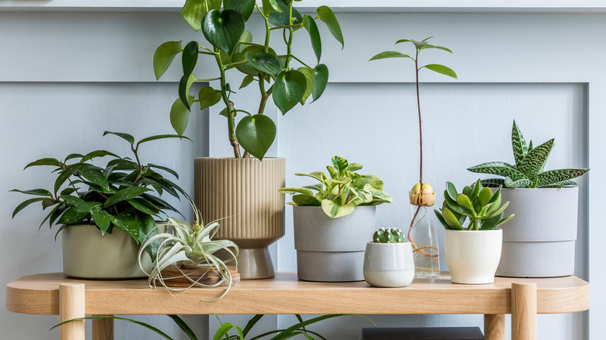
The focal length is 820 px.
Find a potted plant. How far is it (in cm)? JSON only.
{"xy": [423, 190], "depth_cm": 143.1}
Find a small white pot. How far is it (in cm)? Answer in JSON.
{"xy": [472, 255], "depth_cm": 132.3}
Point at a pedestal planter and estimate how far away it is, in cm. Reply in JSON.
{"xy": [244, 207], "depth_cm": 139.9}
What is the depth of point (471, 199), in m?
1.35
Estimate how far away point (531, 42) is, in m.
1.60
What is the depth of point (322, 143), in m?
1.62
